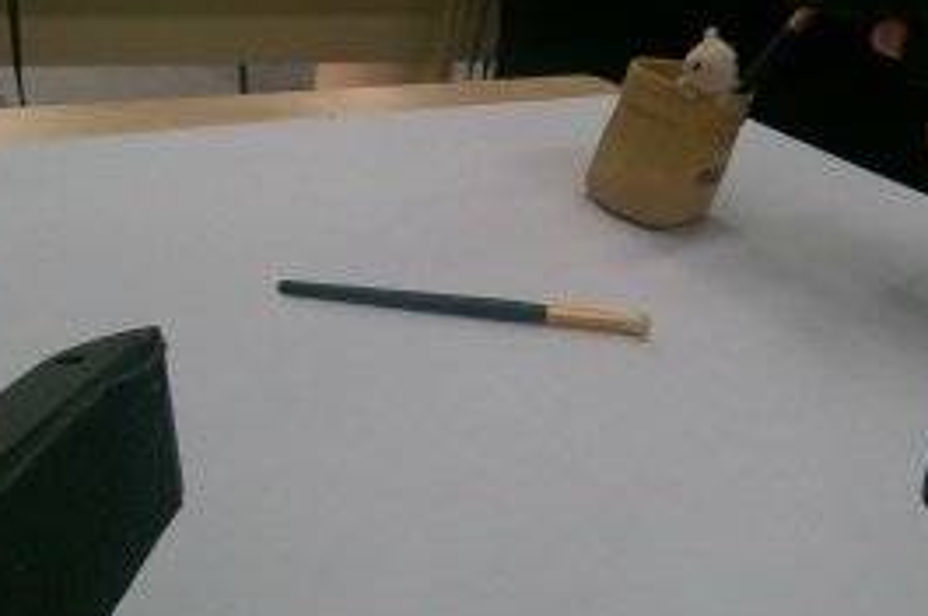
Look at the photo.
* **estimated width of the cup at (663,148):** 0.070 m
